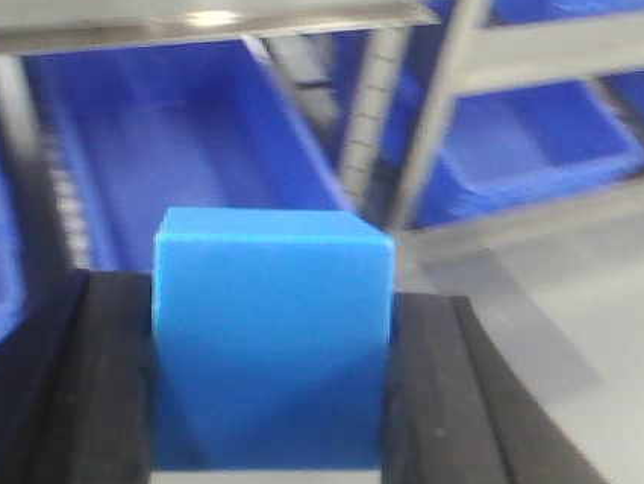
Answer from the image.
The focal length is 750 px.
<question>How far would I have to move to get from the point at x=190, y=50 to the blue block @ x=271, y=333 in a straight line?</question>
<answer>115.9 centimetres.</answer>
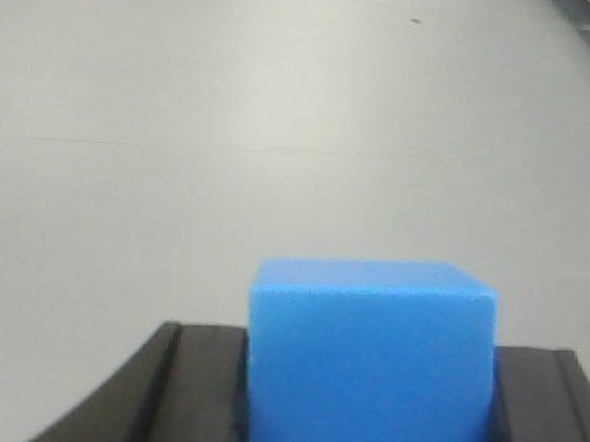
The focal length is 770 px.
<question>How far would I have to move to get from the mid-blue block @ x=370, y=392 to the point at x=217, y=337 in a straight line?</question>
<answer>2.5 centimetres.</answer>
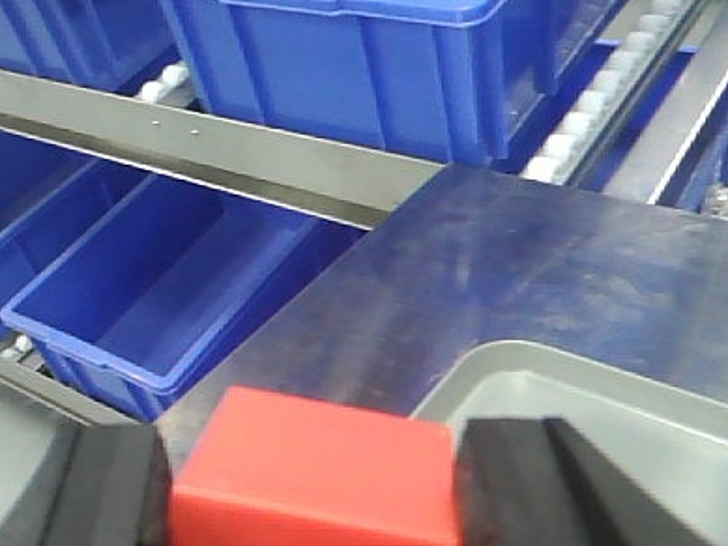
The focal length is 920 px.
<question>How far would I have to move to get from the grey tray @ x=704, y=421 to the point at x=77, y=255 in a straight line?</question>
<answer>107.4 centimetres.</answer>
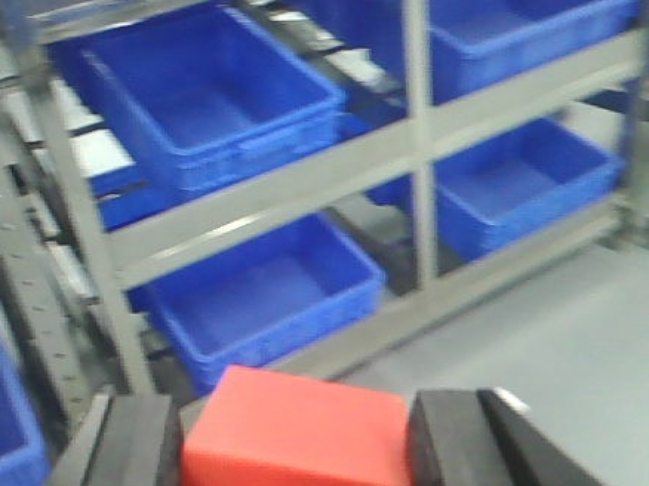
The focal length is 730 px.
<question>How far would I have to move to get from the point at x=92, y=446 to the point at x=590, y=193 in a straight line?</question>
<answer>171.6 centimetres.</answer>
